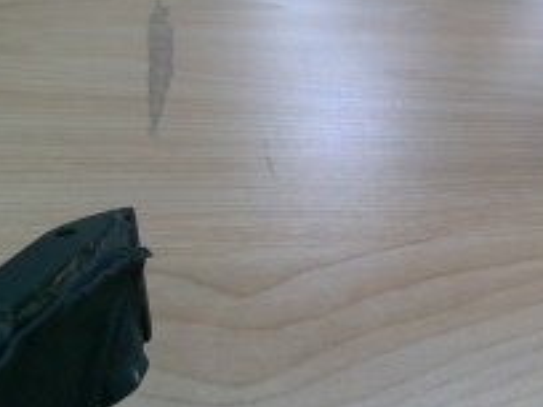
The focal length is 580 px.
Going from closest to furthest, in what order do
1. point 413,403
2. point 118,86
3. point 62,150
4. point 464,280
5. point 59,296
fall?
point 59,296, point 413,403, point 464,280, point 62,150, point 118,86

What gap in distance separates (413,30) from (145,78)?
12.8cm

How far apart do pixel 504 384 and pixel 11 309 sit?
0.11 metres

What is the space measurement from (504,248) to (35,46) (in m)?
0.18

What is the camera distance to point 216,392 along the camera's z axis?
12.9 cm

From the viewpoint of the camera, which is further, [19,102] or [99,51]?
[99,51]

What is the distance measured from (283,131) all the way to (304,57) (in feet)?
0.17

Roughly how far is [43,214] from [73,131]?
36mm

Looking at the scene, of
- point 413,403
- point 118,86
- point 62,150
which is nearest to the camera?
point 413,403

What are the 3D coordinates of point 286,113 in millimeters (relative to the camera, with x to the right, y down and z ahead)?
(6, -32, 208)

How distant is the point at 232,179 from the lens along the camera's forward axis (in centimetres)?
18.0

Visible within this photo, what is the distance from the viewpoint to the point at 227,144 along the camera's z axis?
0.630ft

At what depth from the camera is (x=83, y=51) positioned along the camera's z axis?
0.737ft

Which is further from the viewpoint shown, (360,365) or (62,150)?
(62,150)

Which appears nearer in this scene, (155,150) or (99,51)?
(155,150)

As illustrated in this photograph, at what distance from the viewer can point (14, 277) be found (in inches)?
2.80

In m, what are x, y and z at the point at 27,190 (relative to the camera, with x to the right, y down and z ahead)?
(-0.065, -0.003, 0.171)

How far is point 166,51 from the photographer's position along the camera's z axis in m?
0.23

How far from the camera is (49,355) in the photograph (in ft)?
0.22

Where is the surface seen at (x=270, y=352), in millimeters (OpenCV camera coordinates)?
(0, 35, 137)

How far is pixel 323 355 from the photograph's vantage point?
0.14 meters

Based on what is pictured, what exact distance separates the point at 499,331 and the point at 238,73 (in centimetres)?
13.6

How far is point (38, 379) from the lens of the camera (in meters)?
0.07
